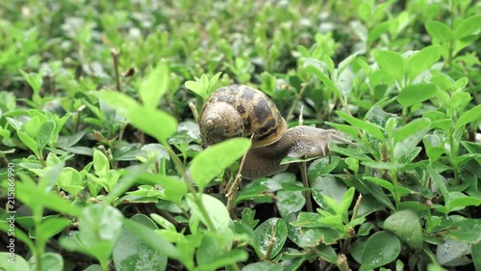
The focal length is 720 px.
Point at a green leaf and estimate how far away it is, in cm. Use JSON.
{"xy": [141, 115], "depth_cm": 20.0}
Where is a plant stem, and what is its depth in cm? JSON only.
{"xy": [306, 186], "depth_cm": 28.6}
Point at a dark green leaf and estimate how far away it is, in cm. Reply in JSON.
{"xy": [216, 159], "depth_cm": 22.1}
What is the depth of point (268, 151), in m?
0.327
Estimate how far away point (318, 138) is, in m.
0.312
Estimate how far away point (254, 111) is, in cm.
32.1
